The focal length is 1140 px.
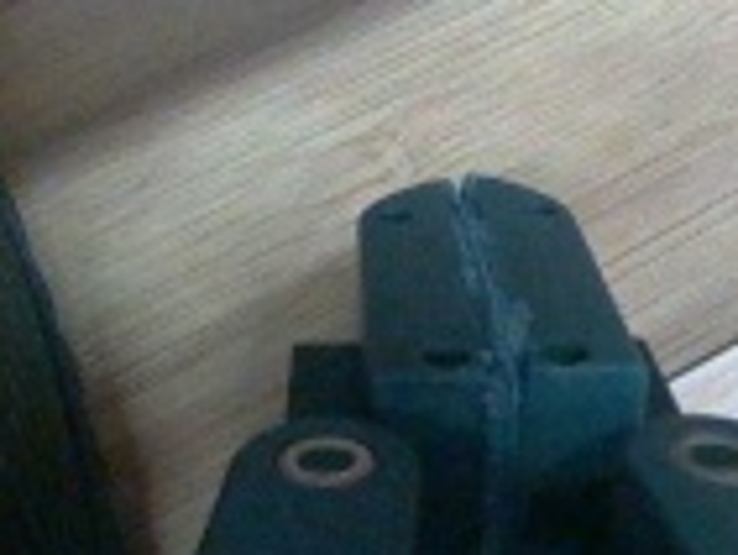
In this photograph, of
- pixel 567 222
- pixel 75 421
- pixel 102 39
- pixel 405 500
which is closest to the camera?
pixel 405 500

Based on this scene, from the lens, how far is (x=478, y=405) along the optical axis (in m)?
0.076

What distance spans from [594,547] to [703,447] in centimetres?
1.1

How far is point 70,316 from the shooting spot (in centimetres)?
12.2

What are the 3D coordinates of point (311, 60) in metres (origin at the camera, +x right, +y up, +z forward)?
(-0.007, 0.026, 0.134)

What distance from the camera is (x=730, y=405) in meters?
0.111

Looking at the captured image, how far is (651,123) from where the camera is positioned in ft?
0.411

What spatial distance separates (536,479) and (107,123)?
77 mm

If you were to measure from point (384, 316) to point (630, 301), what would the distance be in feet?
0.135

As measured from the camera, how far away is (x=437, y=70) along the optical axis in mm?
132

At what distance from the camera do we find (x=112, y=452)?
113mm

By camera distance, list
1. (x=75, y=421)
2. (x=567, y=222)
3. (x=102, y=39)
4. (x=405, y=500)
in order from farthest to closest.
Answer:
(x=102, y=39) > (x=75, y=421) > (x=567, y=222) > (x=405, y=500)

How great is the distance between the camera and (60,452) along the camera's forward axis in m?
0.103

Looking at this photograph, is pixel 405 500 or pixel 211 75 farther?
pixel 211 75

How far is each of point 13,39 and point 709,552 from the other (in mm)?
111

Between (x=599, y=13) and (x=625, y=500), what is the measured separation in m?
0.077

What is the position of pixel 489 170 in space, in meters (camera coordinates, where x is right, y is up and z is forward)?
(0.013, 0.012, 0.124)

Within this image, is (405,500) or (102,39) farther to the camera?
(102,39)

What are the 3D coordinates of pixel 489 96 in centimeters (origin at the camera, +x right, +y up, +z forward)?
(1.4, 2.1, 12.9)

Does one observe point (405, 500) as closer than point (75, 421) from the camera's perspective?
Yes

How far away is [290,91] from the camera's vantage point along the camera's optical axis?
0.436 feet

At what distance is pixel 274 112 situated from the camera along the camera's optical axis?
13.1cm
